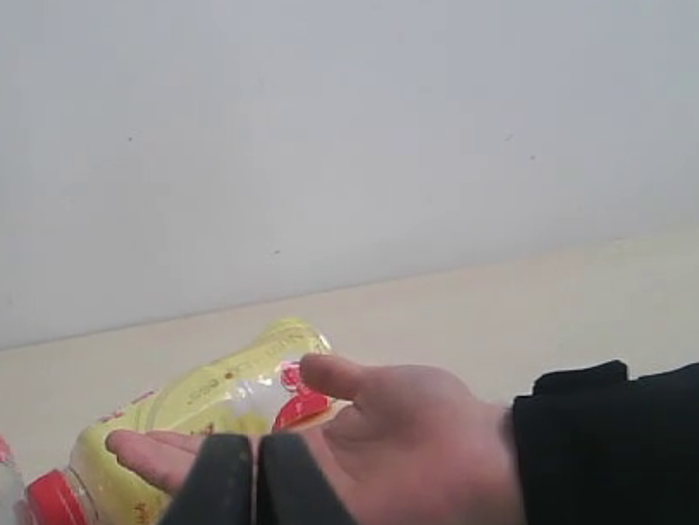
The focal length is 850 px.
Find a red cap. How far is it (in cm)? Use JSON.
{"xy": [55, 506], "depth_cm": 46.1}
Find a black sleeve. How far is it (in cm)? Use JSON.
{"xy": [663, 481], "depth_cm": 28.0}
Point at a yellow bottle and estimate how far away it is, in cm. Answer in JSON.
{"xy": [250, 395], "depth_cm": 50.1}
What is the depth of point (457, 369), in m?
0.55
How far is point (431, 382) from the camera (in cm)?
33.8
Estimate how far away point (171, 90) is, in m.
0.65
